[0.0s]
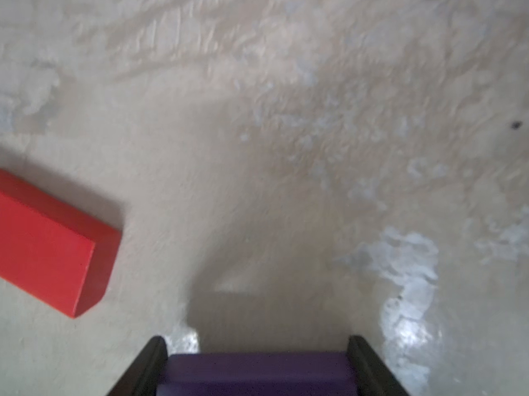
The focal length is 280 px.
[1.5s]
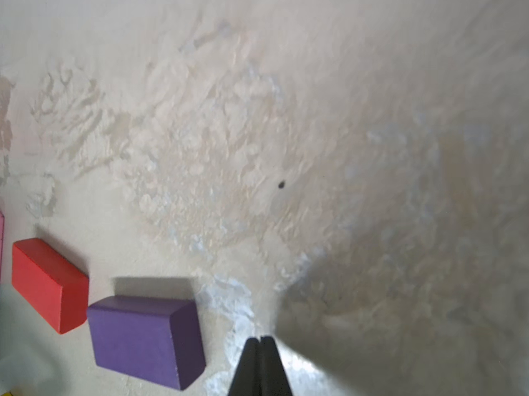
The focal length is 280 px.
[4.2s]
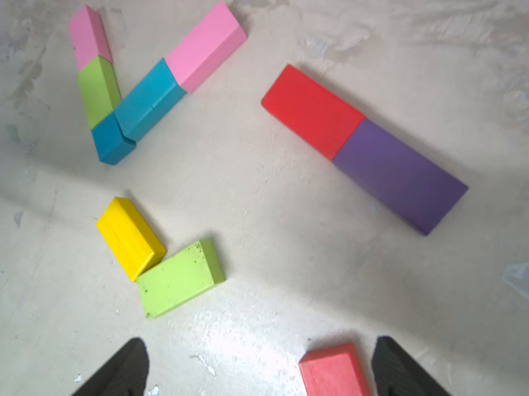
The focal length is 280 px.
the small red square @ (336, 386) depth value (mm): 150
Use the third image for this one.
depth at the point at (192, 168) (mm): 217
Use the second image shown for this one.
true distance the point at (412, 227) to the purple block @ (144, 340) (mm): 112
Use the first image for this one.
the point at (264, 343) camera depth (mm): 105
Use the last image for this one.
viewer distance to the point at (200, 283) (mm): 186
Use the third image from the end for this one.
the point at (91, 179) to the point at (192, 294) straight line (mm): 57
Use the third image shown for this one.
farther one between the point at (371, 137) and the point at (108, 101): point at (108, 101)
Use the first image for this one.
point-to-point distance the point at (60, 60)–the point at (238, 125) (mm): 73
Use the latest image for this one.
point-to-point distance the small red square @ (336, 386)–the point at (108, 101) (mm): 259
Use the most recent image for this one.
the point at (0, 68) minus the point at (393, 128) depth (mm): 178
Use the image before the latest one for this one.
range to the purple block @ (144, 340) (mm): 119
